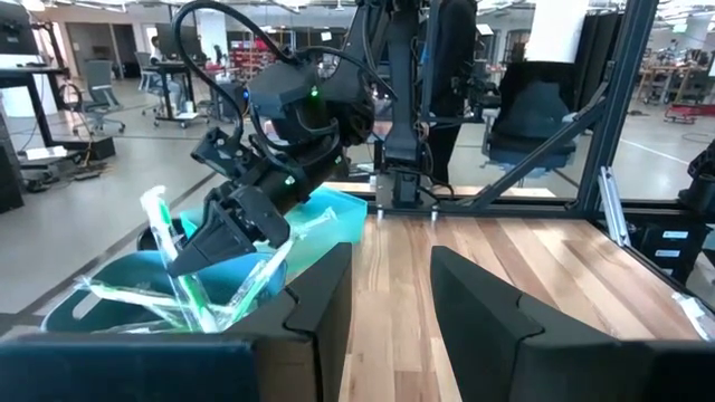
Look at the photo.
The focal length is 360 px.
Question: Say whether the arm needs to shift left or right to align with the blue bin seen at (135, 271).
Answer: left

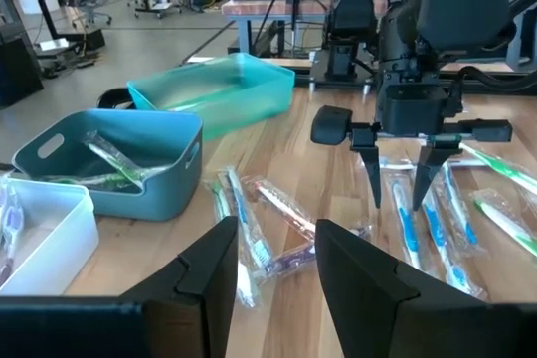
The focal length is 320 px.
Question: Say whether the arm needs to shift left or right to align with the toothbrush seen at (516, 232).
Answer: right

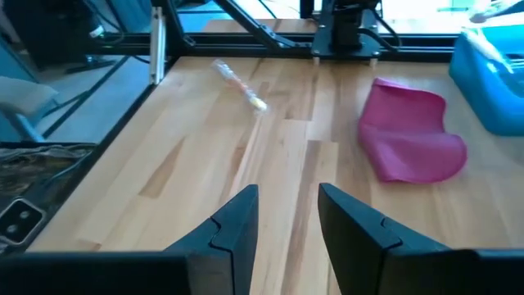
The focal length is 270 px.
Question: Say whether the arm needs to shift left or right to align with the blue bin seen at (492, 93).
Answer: right

